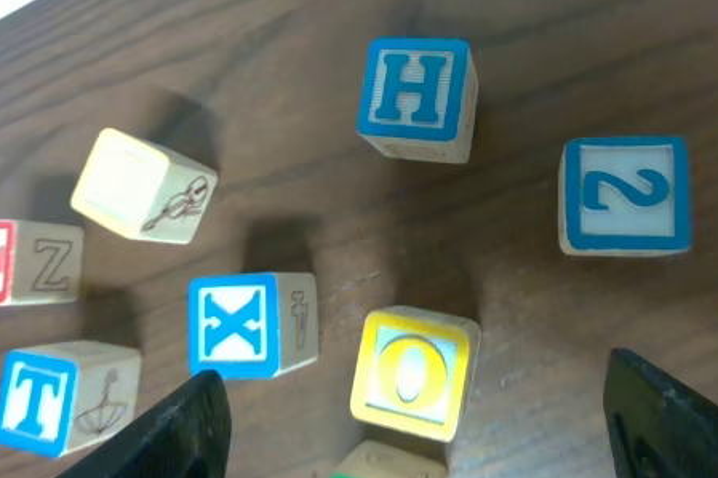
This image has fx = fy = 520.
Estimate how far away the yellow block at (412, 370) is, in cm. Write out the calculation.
Actual span ≈ 3.1 cm
Opposite edges: (359, 360), (467, 382)
Apparent span = √((467 − 359)² + (382 − 360)²) = 110 px
Depth = focal length × actual span ÷ apparent span = 520 × 3.1 ÷ 110 = 14.7 cm
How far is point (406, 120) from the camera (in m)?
0.154
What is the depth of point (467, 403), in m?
0.166
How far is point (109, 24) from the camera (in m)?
0.224
